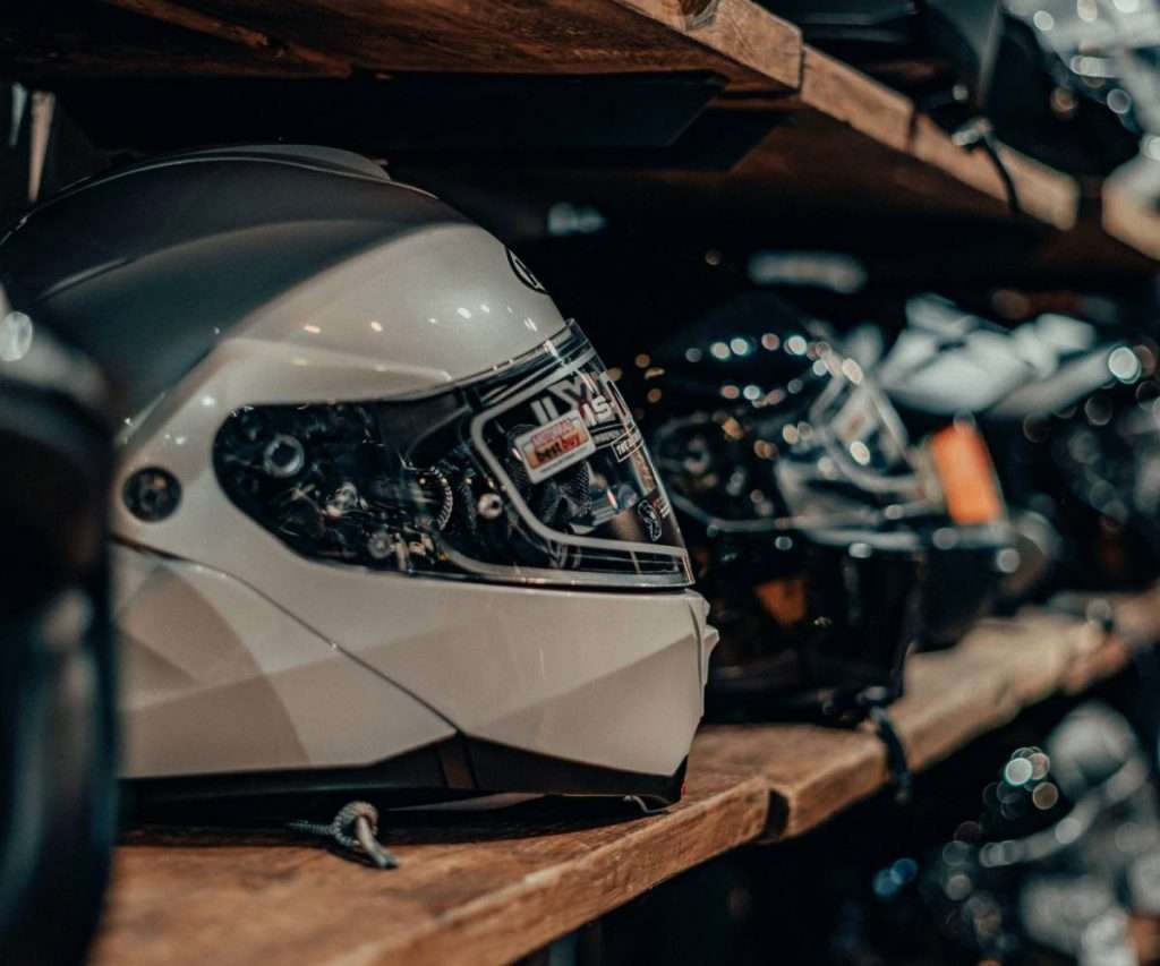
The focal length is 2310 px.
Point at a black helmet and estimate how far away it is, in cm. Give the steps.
Location: (791, 510)
Edges: (732, 304), (851, 715)
Apparent span = √((851 - 732)² + (715 - 304)²) = 428 px
Real span ≈ 26.0 cm
Depth = focal length × real span / apparent span = 2310 × 26.0 / 428 = 140.3 cm
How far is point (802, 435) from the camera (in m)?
1.409
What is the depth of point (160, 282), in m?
1.032
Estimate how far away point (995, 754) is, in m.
2.025
